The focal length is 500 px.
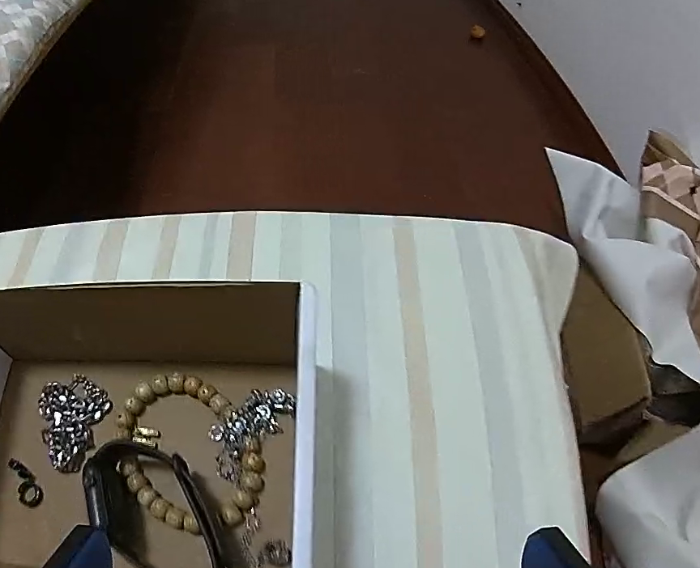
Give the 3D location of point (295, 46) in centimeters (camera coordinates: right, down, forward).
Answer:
(-13.9, -68.1, 129.6)

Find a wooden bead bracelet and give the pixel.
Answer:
(172, 447)

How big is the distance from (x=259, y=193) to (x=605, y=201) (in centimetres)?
61.0

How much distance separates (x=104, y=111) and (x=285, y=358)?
1.14m

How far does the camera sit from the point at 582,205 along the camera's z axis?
0.71 meters

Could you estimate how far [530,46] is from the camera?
1323 millimetres

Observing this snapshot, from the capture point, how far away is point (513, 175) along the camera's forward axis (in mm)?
1040

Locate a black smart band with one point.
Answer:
(158,528)

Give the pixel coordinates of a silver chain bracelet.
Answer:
[69,418]

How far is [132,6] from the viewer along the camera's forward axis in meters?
1.51

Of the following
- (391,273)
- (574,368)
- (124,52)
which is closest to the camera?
(391,273)

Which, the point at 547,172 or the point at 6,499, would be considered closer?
the point at 6,499

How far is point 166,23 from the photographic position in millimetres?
1401

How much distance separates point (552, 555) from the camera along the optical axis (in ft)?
0.29

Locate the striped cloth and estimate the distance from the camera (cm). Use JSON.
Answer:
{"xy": [424, 358], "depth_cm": 25.9}

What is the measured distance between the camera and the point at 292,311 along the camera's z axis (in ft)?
0.69

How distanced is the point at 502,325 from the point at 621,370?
0.41 metres

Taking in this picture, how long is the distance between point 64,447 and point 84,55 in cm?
150.5

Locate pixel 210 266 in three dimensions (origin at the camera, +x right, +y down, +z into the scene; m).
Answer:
(-0.080, -0.012, 0.283)

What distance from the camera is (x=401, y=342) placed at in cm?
26.3

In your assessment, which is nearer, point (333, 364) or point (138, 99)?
point (333, 364)
